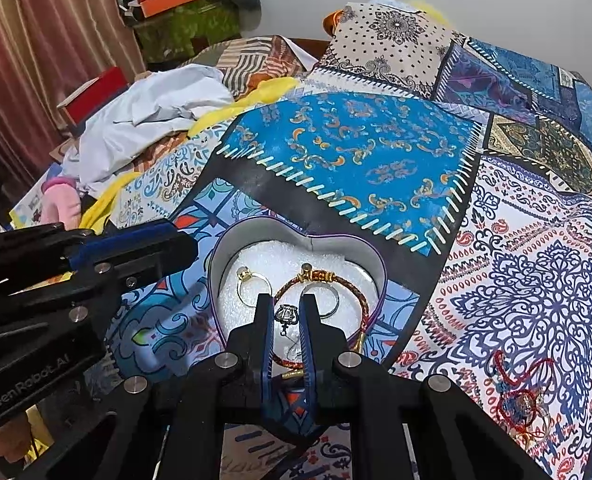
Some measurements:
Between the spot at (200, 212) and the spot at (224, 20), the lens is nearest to the spot at (200, 212).
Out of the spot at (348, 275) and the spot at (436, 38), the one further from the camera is the spot at (436, 38).
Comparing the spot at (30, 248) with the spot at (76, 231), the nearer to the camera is the spot at (30, 248).
